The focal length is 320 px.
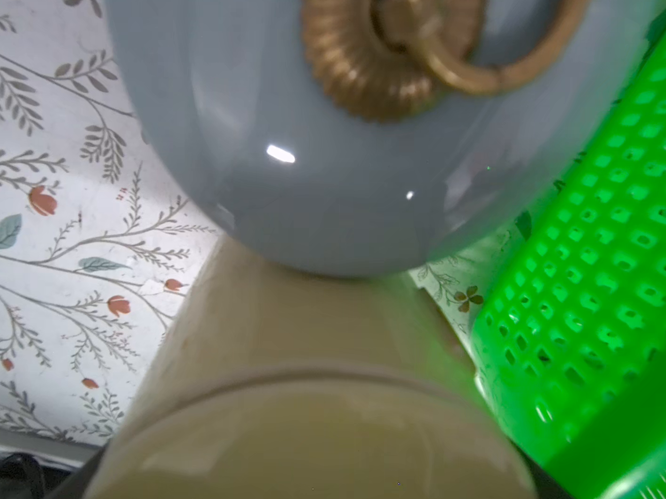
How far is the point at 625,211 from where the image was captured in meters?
0.10

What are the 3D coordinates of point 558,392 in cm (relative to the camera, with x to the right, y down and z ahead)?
(6.9, 4.1, 10.2)

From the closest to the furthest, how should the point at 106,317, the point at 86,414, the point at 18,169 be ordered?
the point at 18,169 < the point at 106,317 < the point at 86,414

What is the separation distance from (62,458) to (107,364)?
0.08 m

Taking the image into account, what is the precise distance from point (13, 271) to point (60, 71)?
0.10m

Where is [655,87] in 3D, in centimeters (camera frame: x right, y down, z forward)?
(10.8, -5.1, 11.0)

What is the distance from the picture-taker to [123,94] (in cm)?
12.0

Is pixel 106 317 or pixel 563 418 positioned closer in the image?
pixel 563 418

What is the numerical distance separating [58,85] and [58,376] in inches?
5.90

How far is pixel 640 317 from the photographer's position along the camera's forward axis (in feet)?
0.29

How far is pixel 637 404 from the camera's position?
75 mm

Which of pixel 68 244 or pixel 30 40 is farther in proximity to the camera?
pixel 68 244

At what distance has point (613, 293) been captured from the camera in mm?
97

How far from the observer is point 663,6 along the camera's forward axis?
0.12 metres

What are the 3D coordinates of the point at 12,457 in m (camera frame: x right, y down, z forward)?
(-0.204, 0.124, 0.195)

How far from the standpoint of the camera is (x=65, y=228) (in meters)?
0.14

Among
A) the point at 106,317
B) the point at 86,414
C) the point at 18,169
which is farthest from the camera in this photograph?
the point at 86,414

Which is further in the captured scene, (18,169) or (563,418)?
(18,169)

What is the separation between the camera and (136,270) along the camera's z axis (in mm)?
151

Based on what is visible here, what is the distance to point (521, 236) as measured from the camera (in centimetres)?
15.1

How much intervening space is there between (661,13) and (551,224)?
0.255ft

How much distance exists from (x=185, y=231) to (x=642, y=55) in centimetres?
19.3

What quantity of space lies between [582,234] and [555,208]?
0.02 metres
